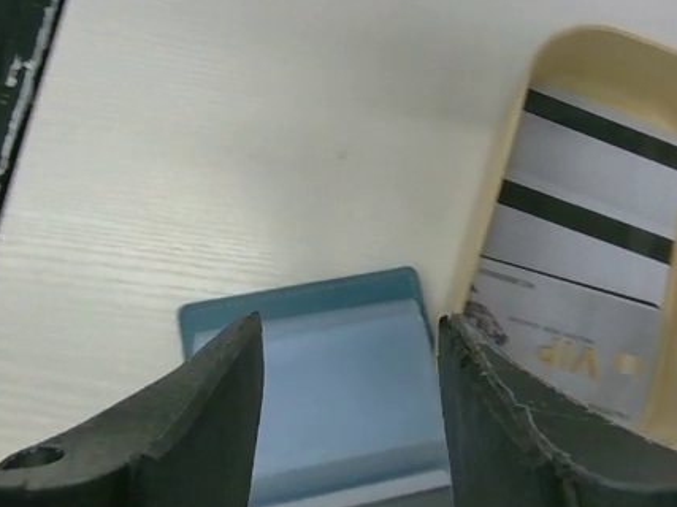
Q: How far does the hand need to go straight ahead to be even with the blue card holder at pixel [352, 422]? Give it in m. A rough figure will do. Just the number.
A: 0.04
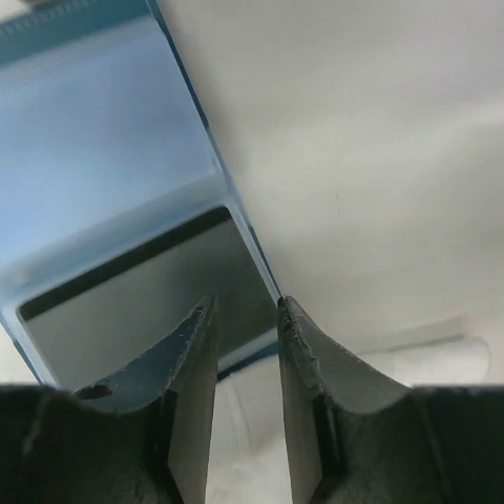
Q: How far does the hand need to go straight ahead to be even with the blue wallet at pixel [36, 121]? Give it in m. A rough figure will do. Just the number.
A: 0.05
